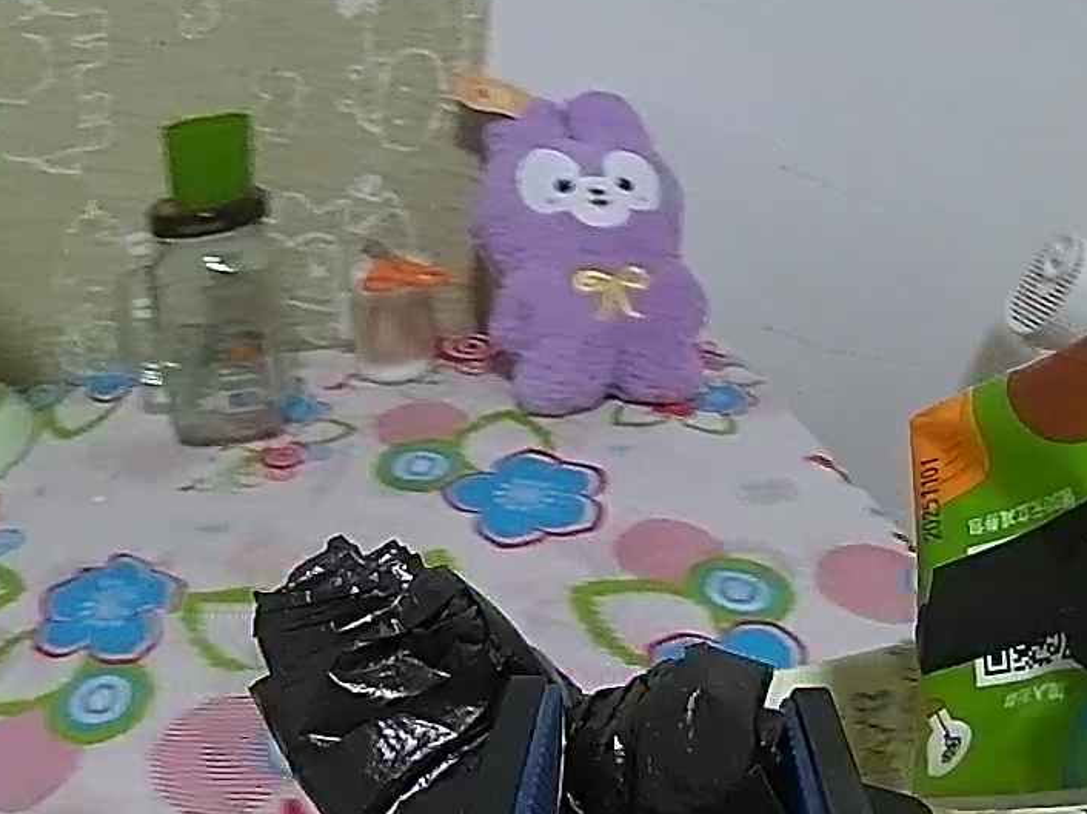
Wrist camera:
- Quick check: width of the purple plush rabbit?
- 118 mm.
